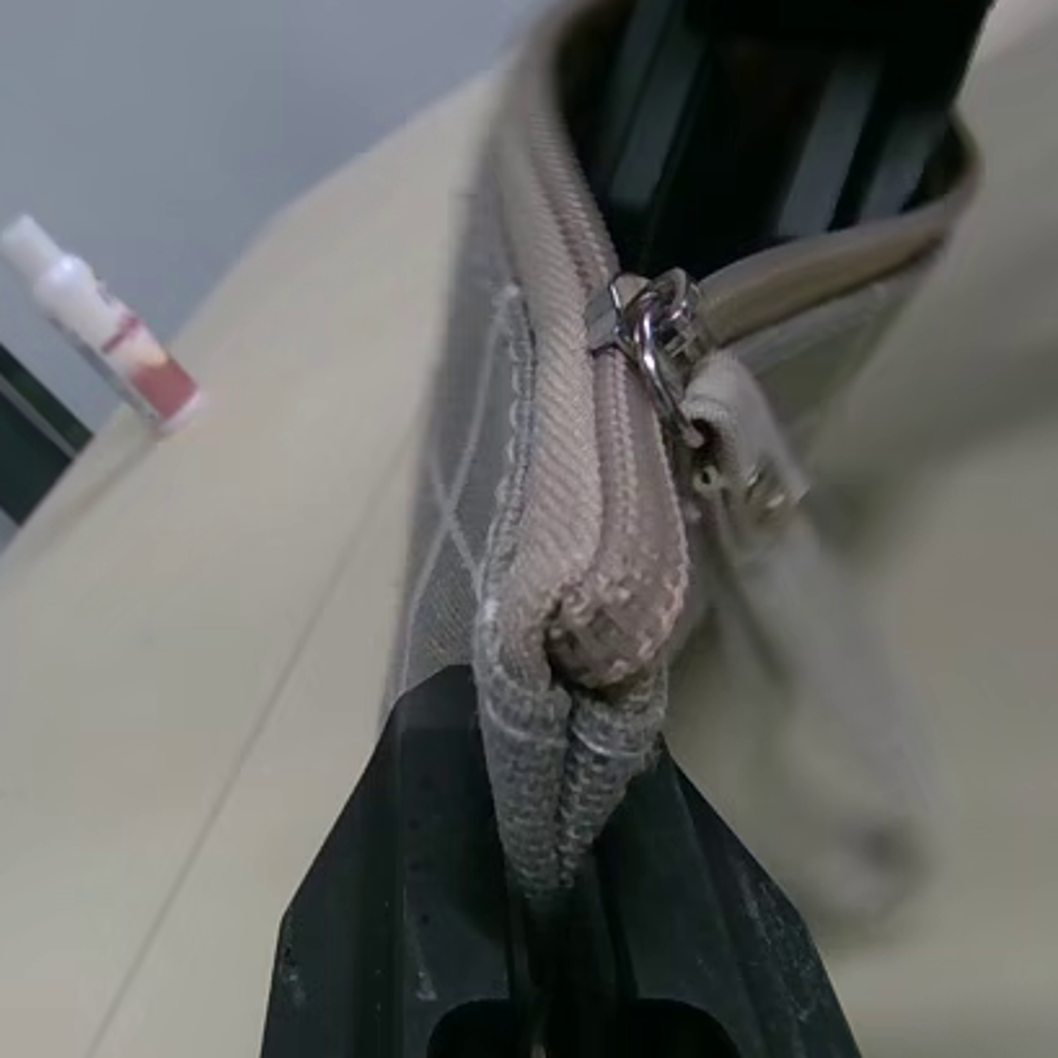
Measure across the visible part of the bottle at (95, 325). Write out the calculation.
Real size ≈ 3.6 cm
Endpoints: (76, 344), (121, 301)
Size in pixels = sqrt((121 - 76)^2 + (344 - 301)^2) = 62 px
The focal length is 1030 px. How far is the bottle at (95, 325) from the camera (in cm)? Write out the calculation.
Distance from the camera = focal length * real size / size in pixels = 1030 * 3.6 / 62 = 59.8 cm
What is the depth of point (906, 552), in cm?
17.4
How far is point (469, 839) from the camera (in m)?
0.07
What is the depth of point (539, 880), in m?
0.07
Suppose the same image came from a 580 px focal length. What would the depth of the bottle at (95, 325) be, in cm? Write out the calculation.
Distance from the camera = focal length * real size / size in pixels = 580 * 3.6 / 62 = 33.7 cm
